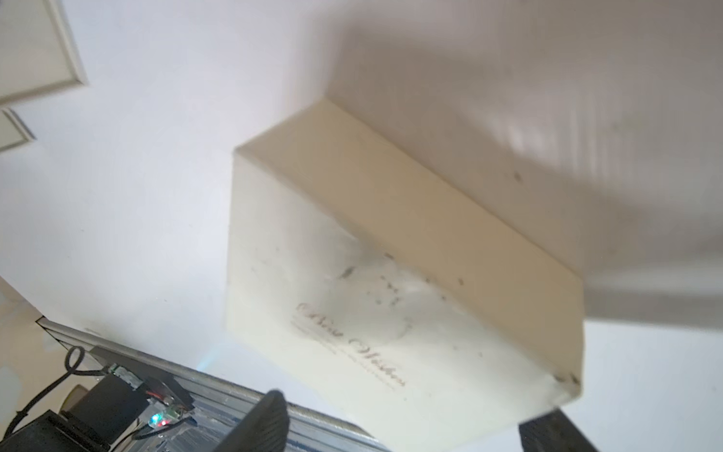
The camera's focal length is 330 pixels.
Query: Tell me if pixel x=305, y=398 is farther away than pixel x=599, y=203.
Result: Yes
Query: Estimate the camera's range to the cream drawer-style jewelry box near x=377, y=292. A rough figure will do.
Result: 8 cm
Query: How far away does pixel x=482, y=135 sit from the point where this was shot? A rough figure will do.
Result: 8 cm
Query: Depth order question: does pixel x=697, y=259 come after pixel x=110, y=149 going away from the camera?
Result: No
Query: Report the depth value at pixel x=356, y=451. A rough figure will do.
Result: 24 cm
